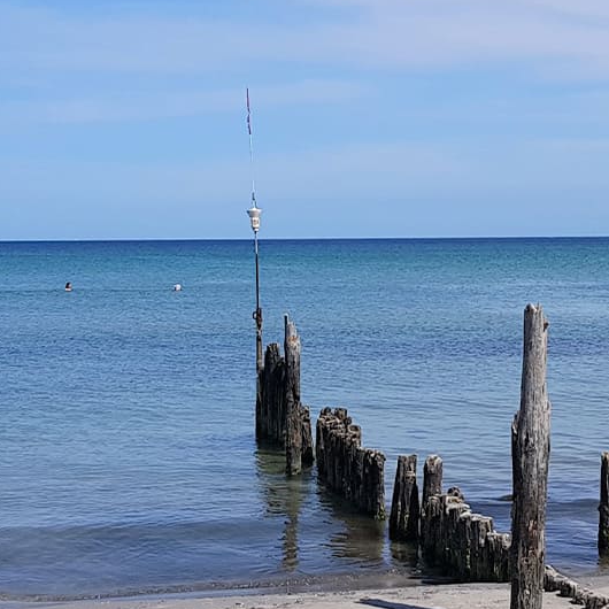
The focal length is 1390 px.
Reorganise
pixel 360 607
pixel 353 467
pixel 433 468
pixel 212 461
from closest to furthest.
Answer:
pixel 360 607 → pixel 433 468 → pixel 353 467 → pixel 212 461

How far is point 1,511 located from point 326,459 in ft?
17.0

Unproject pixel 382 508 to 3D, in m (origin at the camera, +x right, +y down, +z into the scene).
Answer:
(1.14, 2.98, 20.39)

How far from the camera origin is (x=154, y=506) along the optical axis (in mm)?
21408

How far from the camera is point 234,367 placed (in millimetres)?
41424

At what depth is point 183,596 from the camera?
16.2 m

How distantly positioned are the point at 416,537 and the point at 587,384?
1724 centimetres

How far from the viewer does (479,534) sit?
16.4 meters

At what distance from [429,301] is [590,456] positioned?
167 feet

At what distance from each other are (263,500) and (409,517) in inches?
157

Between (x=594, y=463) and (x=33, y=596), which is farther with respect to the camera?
(x=594, y=463)

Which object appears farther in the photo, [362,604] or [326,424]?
[326,424]

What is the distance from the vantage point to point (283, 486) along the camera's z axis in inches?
910

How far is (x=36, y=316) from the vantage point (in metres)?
66.0

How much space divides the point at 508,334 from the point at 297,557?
111 feet

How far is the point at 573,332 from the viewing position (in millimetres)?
51378

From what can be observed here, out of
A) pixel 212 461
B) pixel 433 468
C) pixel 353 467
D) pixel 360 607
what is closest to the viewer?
pixel 360 607

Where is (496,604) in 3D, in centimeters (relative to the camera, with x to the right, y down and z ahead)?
(198, 309, 1433)

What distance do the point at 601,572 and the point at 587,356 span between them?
25.3m

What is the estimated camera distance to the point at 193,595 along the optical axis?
1625 centimetres

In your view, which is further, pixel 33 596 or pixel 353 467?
pixel 353 467

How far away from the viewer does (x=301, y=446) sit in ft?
79.7

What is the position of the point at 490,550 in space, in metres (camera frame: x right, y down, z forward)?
(2.16, 2.87, 16.19)
